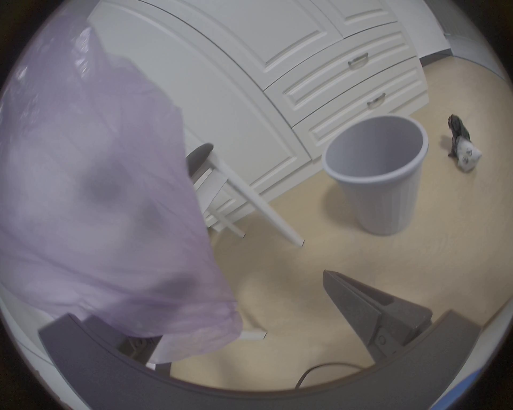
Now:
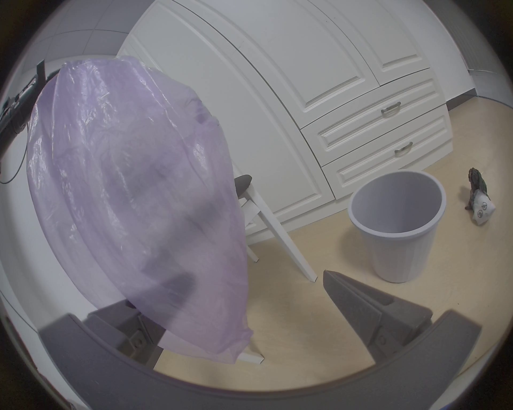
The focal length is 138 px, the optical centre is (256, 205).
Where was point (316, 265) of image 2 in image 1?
[301, 229]
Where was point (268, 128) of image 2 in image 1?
[229, 95]
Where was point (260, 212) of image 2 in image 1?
[228, 181]
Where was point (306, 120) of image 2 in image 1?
[268, 81]
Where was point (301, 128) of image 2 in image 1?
[264, 89]
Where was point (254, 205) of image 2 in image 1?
[220, 174]
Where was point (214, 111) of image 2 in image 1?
[168, 89]
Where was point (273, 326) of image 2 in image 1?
[270, 298]
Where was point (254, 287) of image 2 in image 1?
[245, 263]
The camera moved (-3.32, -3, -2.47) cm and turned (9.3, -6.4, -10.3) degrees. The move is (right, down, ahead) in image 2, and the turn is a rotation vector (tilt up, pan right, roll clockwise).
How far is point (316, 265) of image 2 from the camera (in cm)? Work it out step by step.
Same point in image 1: (301, 229)
Lens distortion: too large to triangulate
Depth ≈ 49.6 cm
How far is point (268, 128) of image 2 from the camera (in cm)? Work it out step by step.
Same point in image 1: (229, 95)
Lens distortion: too large to triangulate
Depth ≈ 52.7 cm
